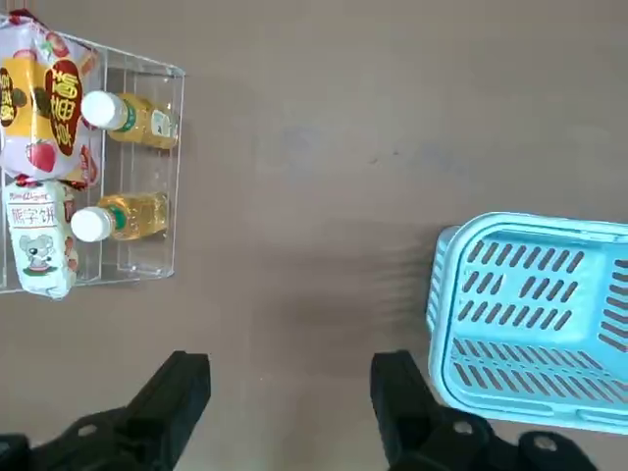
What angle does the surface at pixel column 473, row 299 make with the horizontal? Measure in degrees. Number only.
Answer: 1
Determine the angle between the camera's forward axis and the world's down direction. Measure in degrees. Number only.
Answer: 8
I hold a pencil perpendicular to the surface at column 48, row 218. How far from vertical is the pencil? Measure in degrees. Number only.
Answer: 37
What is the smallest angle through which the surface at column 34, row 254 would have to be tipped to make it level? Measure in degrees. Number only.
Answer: 15
